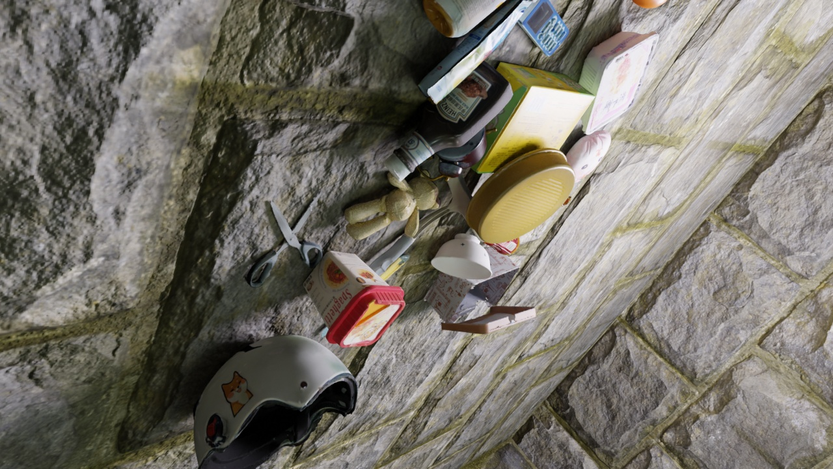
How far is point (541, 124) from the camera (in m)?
0.92
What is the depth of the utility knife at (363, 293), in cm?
107.8
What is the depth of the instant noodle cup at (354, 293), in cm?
92.6
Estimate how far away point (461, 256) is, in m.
1.11
